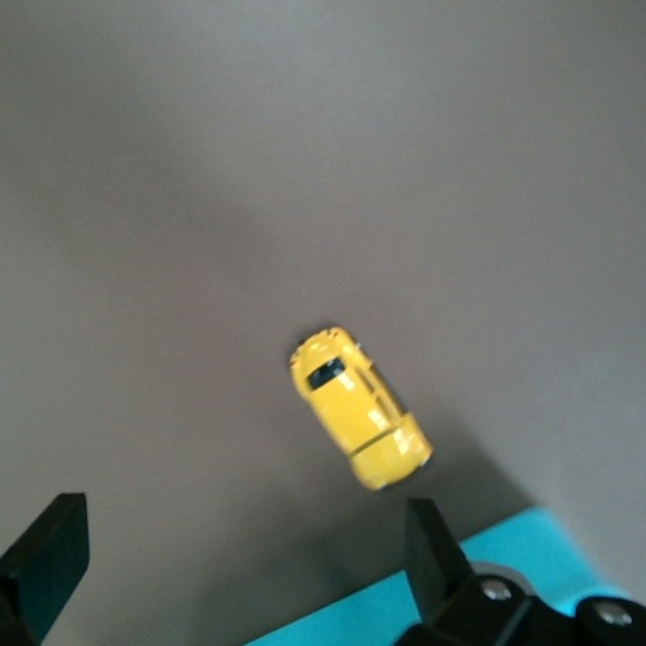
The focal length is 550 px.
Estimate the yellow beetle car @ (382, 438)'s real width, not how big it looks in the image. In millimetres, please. 46
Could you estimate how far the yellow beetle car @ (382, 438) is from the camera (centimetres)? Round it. 32
